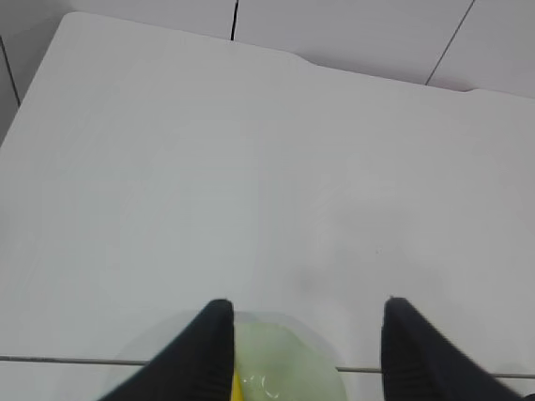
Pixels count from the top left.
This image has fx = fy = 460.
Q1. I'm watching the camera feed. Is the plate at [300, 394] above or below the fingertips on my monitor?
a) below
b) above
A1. a

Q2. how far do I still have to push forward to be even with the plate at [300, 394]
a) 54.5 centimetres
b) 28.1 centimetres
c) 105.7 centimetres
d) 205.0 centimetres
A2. b

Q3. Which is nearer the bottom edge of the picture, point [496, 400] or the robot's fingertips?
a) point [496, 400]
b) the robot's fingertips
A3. a

